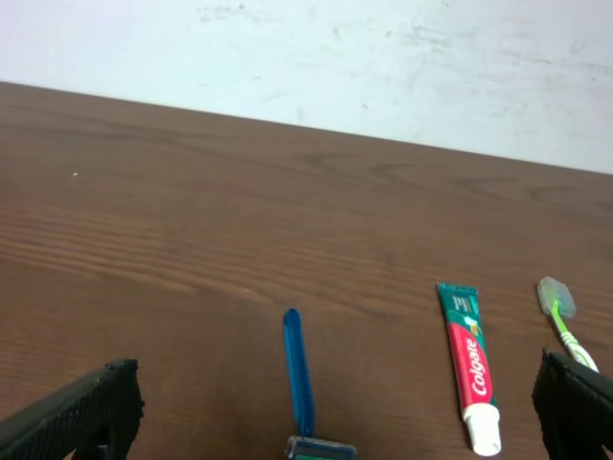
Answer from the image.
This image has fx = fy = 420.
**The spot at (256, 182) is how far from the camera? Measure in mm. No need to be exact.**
approx. 466 millimetres

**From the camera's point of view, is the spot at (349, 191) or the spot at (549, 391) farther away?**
the spot at (349, 191)

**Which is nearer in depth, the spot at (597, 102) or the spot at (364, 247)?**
the spot at (364, 247)

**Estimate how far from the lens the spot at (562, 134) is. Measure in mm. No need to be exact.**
approx. 559 millimetres

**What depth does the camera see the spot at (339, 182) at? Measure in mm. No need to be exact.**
approx. 482 millimetres

